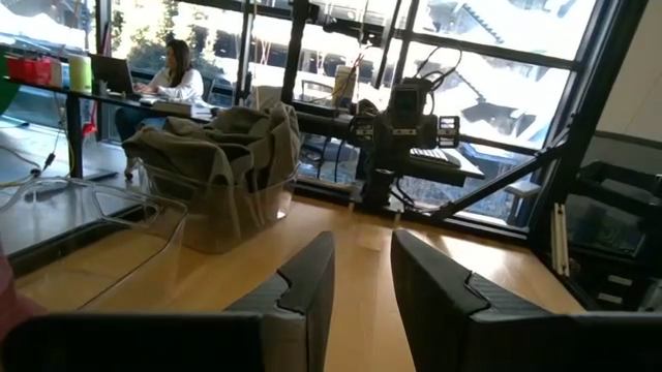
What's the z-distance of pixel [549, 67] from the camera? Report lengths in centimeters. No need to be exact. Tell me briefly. Pixel [549, 67] appears at a camera distance of 291 cm.
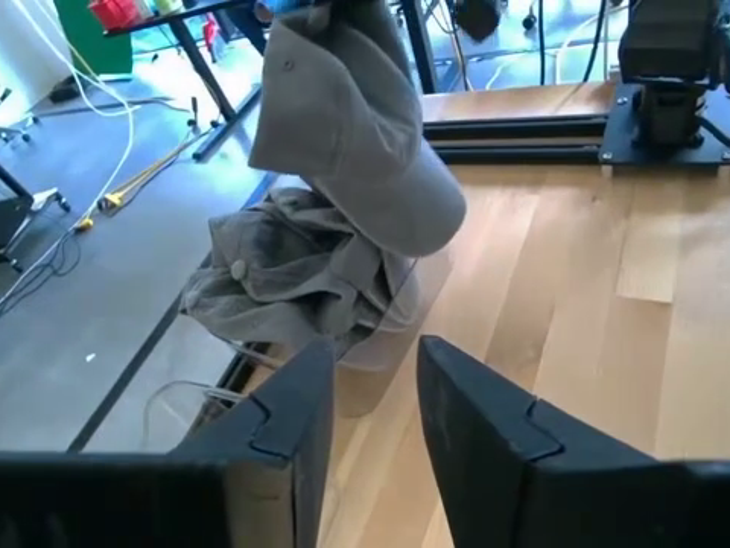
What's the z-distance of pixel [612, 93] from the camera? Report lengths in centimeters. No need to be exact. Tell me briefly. Pixel [612, 93] appears at a camera distance of 67 cm.
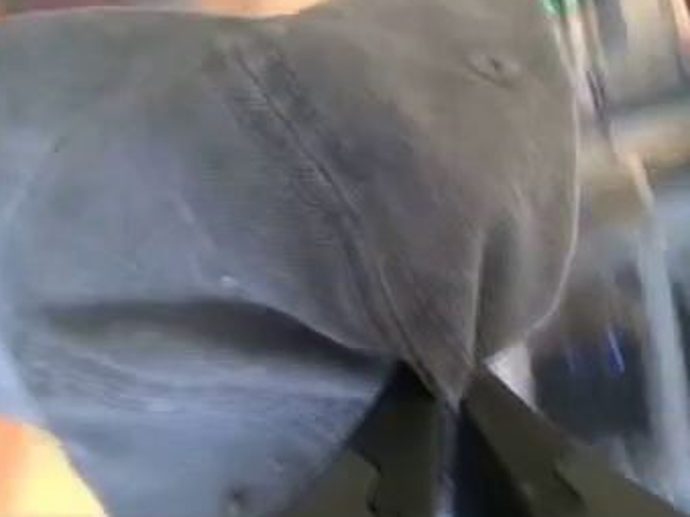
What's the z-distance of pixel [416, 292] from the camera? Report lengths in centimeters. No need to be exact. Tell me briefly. Pixel [416, 292] appears at a camera distance of 10 cm.
